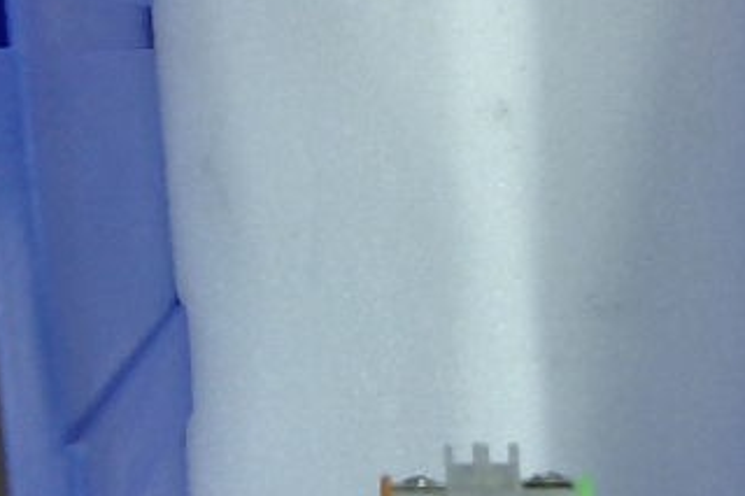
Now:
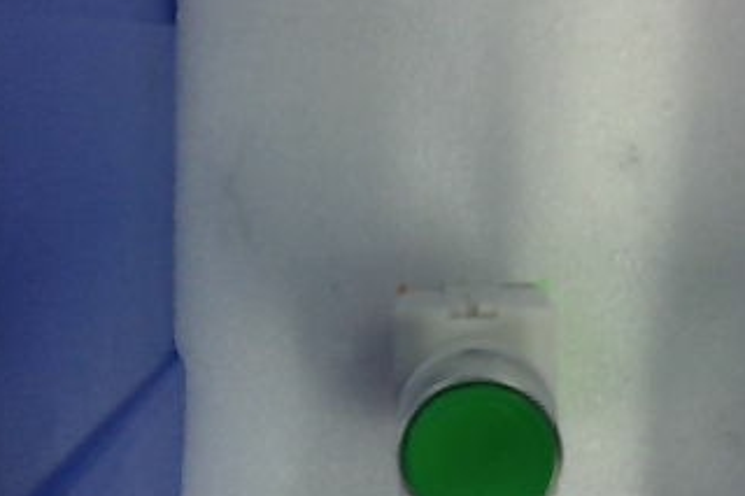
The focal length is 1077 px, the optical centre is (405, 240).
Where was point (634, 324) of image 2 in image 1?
[520, 234]
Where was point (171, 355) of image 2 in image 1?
[174, 302]
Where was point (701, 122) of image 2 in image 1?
[550, 78]
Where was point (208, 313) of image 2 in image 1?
[199, 265]
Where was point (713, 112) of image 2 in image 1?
[558, 70]
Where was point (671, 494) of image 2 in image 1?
[562, 358]
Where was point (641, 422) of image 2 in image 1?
[534, 307]
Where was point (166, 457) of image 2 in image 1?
[181, 377]
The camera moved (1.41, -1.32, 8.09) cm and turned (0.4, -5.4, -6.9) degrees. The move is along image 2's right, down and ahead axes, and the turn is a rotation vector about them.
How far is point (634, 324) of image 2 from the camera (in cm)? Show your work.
Match in image 1: (520, 234)
Lens distortion: small
Without the rotation = (520, 234) rotated by (-0.4, 5.4, 6.9) degrees = (623, 262)
Parallax in y = 262 - 324 = -62 px
Pixels from centre = 262 - 240 = 22 px
Depth = (focal length * move down - pixels from centre * move ahead) / parallax = (1077 * (-1.32) - 22 * 8.09) / (-62) = (-1421.64 - 177.98) / (-62) = -1599.62 / (-62) = 25.8 cm
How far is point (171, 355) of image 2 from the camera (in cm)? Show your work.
Match in image 1: (174, 302)
Lens distortion: small
Without the rotation = (174, 302) rotated by (-0.4, 5.4, 6.9) degrees = (272, 287)
Parallax in x = 272 - 171 = 101 px
Pixels from centre = 272 - 405 = -133 px
Depth = (focal length * move right - pixels from centre * move ahead) / parallax = (1077 * 1.41 - (-133) * 8.09) / 101 = (1518.57 - (-1075.97)) / 101 = 2594.54 / 101 = 25.7 cm
